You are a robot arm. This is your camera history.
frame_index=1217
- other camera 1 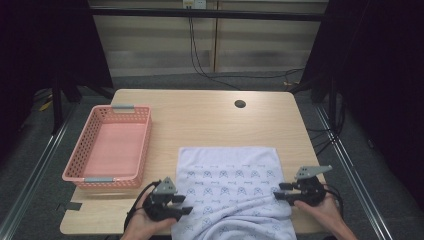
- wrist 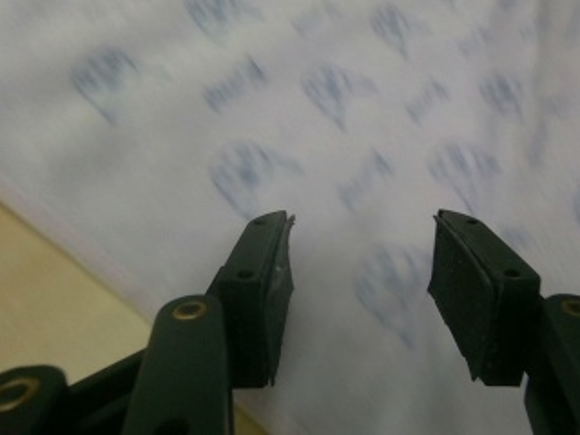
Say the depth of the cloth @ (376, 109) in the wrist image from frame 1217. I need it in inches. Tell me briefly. Somewhere near 7 in.
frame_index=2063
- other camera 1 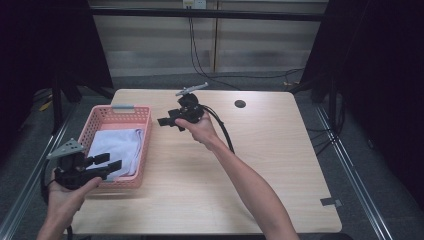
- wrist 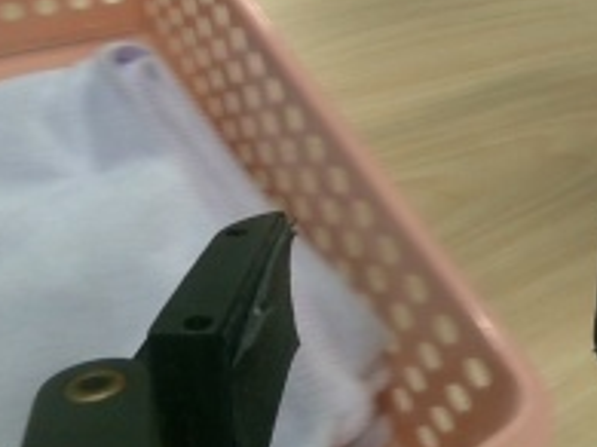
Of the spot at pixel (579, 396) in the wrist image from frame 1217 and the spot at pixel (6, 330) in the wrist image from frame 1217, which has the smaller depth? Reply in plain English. Going with the spot at pixel (579, 396) in the wrist image from frame 1217.
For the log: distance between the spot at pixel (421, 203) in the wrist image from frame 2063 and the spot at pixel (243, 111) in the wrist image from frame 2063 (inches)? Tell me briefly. That's roughly 4 in.
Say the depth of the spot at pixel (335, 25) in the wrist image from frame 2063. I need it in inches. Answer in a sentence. The camera is 15 in from the spot at pixel (335, 25) in the wrist image from frame 2063.
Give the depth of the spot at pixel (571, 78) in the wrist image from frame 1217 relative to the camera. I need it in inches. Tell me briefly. 8 in.
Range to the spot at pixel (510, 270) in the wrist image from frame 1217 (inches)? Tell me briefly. It's roughly 3 in from the lens.
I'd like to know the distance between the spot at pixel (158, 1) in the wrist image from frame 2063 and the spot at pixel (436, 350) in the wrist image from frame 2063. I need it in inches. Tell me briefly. Estimated: 9 in.
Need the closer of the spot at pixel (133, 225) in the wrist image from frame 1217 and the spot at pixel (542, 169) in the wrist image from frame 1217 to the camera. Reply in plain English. Should be the spot at pixel (133, 225) in the wrist image from frame 1217.
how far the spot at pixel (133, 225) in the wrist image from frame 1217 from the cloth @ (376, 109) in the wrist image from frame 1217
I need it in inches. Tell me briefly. Best guess: 4 in.
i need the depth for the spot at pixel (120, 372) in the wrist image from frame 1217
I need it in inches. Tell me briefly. Somewhere near 3 in.
